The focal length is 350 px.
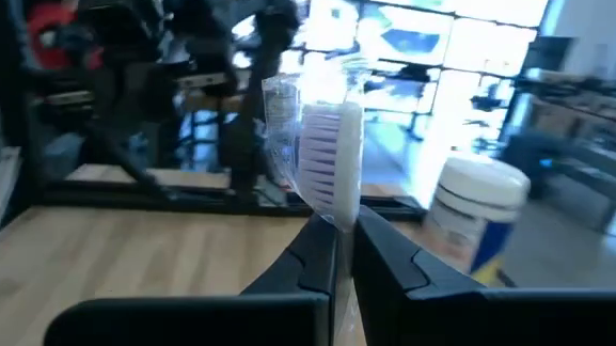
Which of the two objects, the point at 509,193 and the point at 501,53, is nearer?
the point at 509,193

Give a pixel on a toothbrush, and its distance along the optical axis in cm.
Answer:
(333, 168), 9.5 cm

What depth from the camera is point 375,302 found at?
0.255 feet

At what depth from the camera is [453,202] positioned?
1.383 ft

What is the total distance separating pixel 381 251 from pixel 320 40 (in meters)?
4.512

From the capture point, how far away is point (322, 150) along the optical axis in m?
0.096

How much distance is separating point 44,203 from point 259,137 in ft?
1.259

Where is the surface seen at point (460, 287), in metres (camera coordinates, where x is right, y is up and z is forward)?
(0.026, -0.020, 0.059)

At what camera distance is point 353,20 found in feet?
13.588

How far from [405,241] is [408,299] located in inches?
0.84

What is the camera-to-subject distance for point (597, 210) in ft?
8.731

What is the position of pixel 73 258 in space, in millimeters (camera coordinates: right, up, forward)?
(-327, -120, 489)

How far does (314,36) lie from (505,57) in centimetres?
230.0

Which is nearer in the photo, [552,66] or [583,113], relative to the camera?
[583,113]

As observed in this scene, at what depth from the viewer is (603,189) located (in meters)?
2.623

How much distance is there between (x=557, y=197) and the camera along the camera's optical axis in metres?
2.915

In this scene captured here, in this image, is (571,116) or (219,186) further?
(571,116)

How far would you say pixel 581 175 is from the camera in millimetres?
2778
